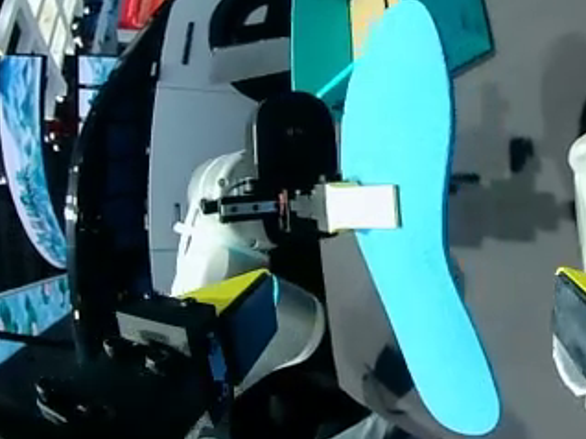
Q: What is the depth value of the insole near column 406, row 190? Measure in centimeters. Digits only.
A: 18.7
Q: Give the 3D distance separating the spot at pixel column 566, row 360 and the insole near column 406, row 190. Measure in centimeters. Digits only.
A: 14.9
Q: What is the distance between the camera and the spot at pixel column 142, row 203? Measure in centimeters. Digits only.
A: 257.0
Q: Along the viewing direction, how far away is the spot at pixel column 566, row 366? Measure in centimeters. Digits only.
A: 18.5
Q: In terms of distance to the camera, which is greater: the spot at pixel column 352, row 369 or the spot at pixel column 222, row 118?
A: spot at pixel column 222, row 118
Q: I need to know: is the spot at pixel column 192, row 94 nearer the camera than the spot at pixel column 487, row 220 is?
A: no
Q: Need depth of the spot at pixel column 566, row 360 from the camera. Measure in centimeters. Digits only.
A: 18.7
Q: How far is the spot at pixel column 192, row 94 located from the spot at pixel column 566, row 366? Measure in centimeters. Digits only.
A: 263.7
